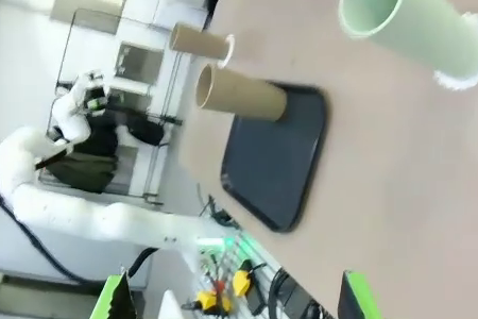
<question>Would a line sliding down from the top of the photo reach the mint cup at 376,4 before the tan cup at 225,89? Format: JSON</question>
<answer>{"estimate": "yes"}</answer>
<question>Suppose the image is rotated so its left edge becomes the top edge. Would the tan cup at 225,89 be above or below the mint cup at 376,4? Format: JSON</question>
<answer>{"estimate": "above"}</answer>
<question>To drag a selection box from the center of the tan cup at 225,89 to the center of the mint cup at 376,4 in top-origin pixel coordinates, would the y displacement be positive or negative? Format: JSON</question>
<answer>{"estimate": "negative"}</answer>
<question>Would moving the mint cup at 376,4 leftward in the camera view bring it horizontally closer to the tan cup at 225,89? Format: JSON</question>
<answer>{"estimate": "yes"}</answer>
<question>Moving straight at a fixed speed, which of the mint cup at 376,4 or the tan cup at 225,89 would take the camera more seconds to touch? Format: JSON</question>
<answer>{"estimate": "the tan cup"}</answer>
